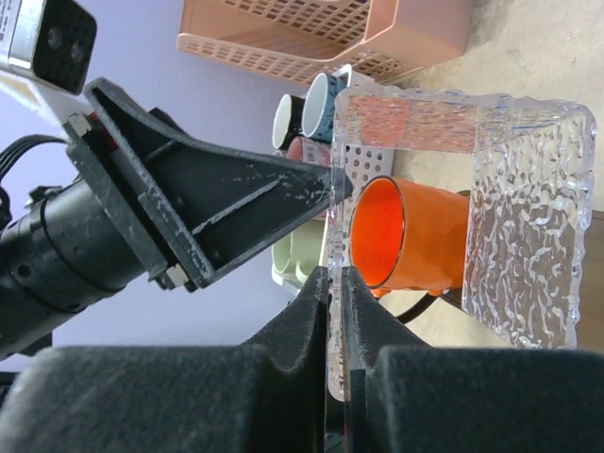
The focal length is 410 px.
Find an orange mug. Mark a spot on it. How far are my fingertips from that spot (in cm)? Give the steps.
Where the fingertips would meet: pixel (335, 275), depth ≈ 15.0 cm
Orange mug: pixel (408, 228), depth ≈ 28.8 cm
Forward = object depth - fingertip depth = 28.8 - 15.0 = 13.8 cm
Right of the fingertips ≈ 4.9 cm
Down from the fingertips ≈ -1.8 cm
Total distance = √(forward² + right² + down²) = √(13.8² + 4.9² + (-1.8)²) = 14.8 cm
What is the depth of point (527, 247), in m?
0.168
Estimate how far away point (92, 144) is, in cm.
18.0
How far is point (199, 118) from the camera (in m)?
0.689
